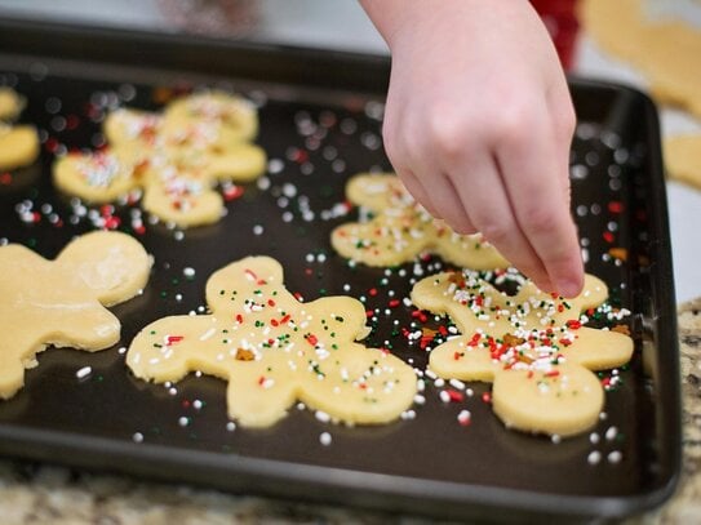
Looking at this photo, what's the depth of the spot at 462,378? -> 47.1 cm
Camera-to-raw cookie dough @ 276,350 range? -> 47.9 cm
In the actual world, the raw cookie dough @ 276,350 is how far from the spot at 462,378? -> 5.9 cm
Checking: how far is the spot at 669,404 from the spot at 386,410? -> 8.4 cm
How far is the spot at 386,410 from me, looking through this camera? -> 45.5 cm
